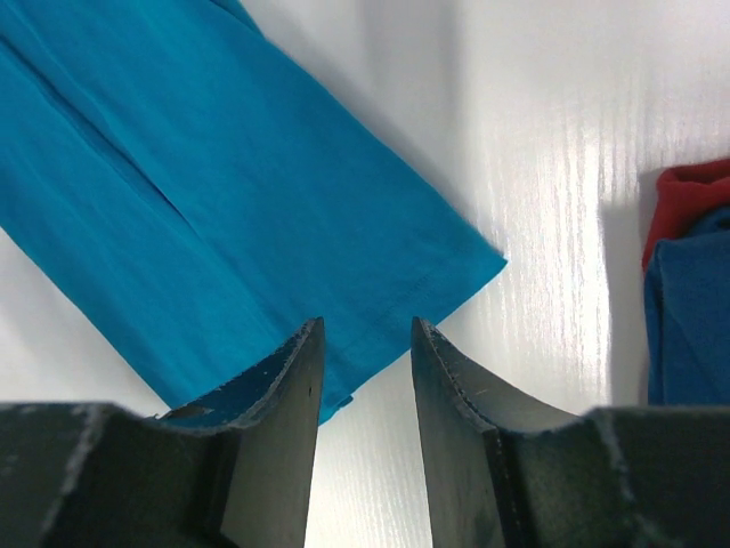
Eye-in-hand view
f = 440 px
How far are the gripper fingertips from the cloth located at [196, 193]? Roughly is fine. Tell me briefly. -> About 138 mm.
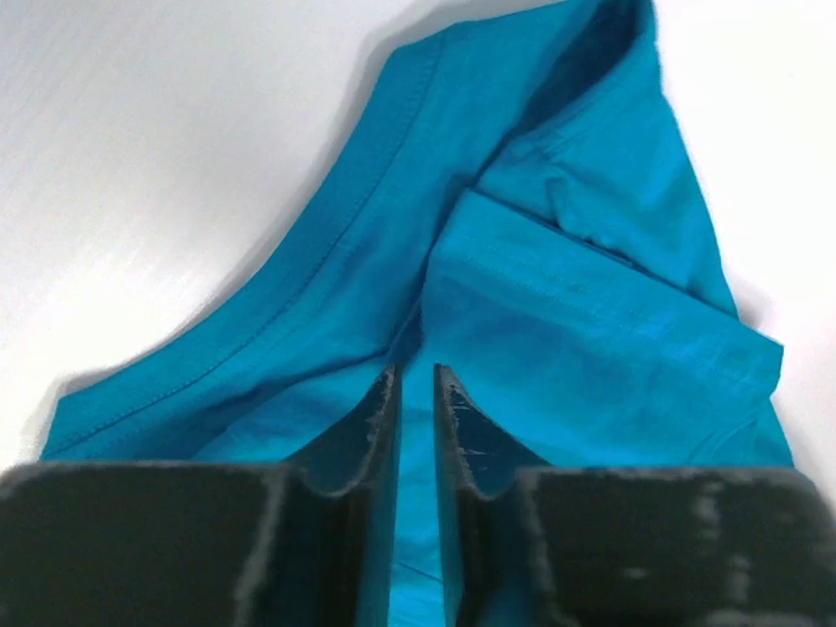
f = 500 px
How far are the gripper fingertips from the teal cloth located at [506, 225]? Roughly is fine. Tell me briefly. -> About 68 mm.
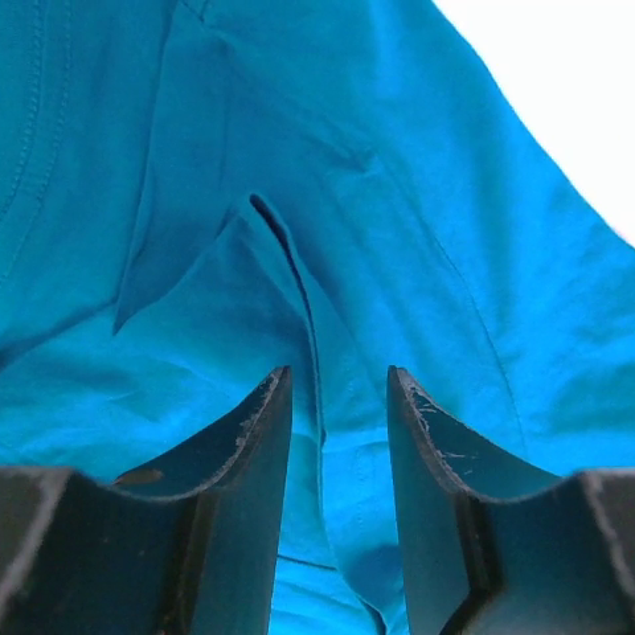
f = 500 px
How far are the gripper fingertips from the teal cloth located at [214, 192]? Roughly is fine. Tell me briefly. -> About 69 mm.
